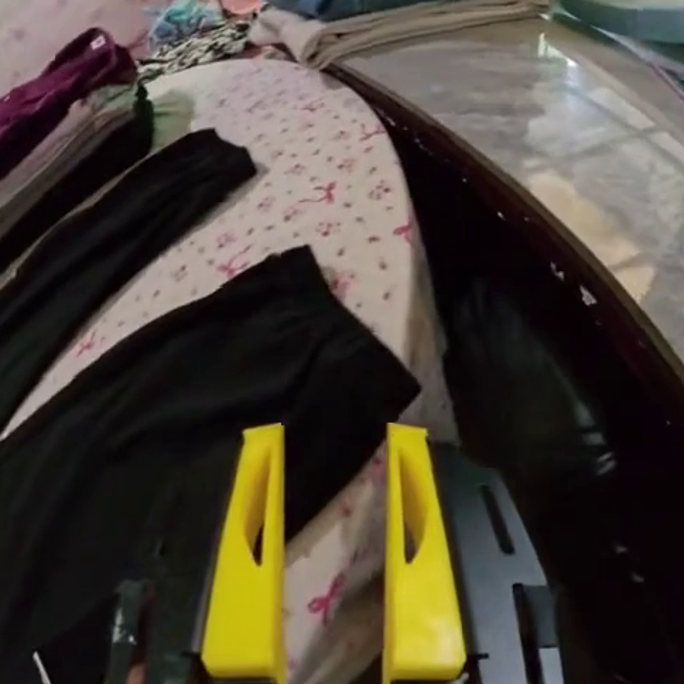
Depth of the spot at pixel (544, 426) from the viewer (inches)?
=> 22.3
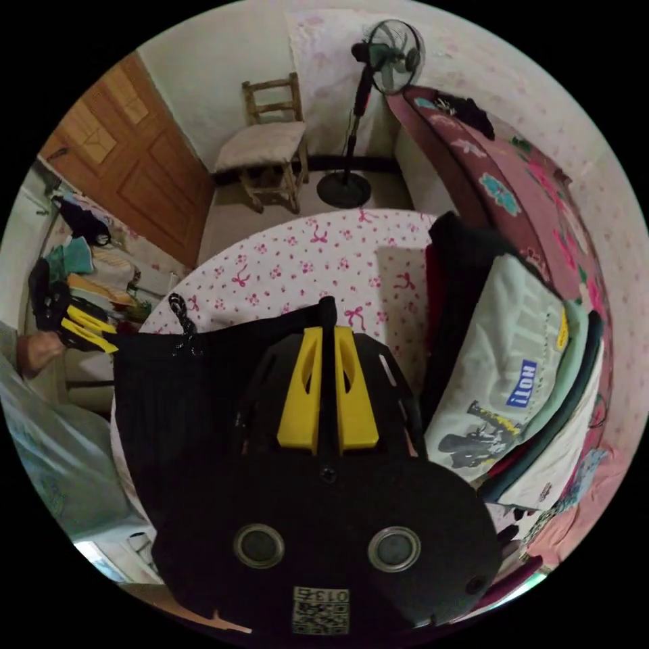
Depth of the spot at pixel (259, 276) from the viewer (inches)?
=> 9.8
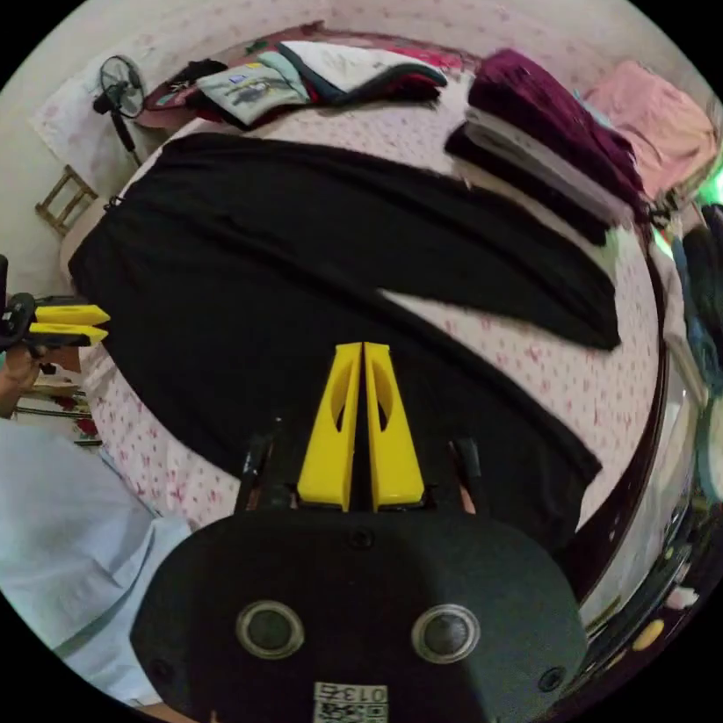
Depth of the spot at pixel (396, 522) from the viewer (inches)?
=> 1.9
